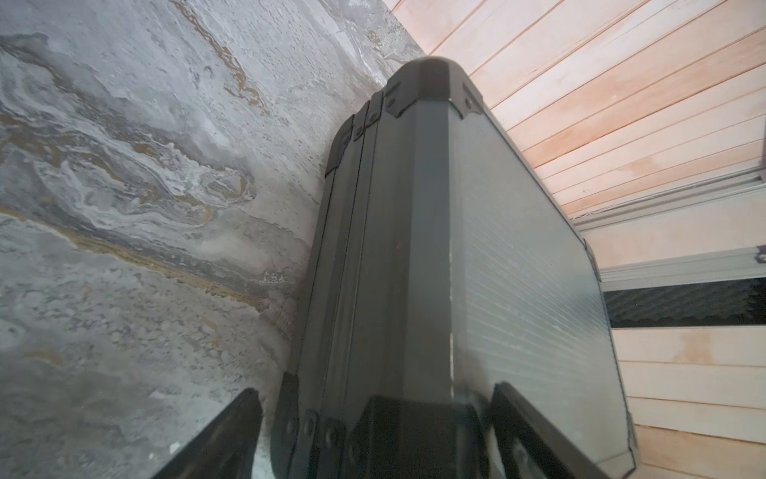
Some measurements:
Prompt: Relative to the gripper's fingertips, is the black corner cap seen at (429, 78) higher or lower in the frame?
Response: higher

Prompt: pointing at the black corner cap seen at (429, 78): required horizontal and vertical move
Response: right by 0.027 meters, up by 0.097 meters

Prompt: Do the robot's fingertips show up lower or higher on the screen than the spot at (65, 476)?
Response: higher

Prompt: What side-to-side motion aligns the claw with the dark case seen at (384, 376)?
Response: right by 0.003 meters

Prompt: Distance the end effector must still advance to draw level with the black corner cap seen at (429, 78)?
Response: 0.097 meters

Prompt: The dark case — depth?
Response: 0.091 meters

